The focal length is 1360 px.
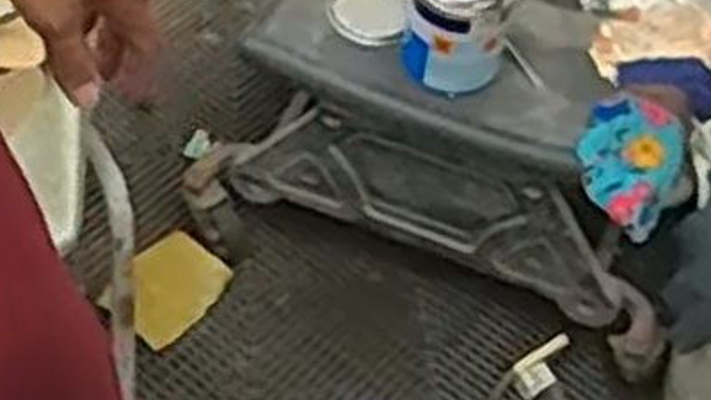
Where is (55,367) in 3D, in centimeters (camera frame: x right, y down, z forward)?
(-18.1, 10.1, 83.0)

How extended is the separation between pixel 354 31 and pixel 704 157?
51.8cm

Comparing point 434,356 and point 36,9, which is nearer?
point 36,9

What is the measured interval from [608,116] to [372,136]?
10.03 inches

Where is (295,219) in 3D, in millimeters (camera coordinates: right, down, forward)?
(-73, 24, 1678)

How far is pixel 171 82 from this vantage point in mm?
1798

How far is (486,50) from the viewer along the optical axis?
136.0cm

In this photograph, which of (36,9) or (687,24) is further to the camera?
(687,24)

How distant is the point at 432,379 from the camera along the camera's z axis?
155.6 centimetres

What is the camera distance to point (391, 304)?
1.621 metres

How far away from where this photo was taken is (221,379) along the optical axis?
60.71 inches

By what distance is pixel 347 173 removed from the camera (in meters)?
1.496

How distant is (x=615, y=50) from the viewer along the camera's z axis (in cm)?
144.2

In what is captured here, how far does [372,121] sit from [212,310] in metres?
0.313

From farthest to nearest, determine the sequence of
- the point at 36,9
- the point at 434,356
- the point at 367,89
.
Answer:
the point at 434,356 → the point at 367,89 → the point at 36,9

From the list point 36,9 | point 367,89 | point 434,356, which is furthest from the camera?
point 434,356

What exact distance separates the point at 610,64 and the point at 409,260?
14.25 inches

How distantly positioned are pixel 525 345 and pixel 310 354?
0.248m

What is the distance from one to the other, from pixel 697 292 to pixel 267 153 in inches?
20.27

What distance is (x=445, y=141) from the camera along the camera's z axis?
141.9 cm

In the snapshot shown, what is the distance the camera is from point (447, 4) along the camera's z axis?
1.340 metres

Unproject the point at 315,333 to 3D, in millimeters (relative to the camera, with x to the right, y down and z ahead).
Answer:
(-46, 155, 1594)
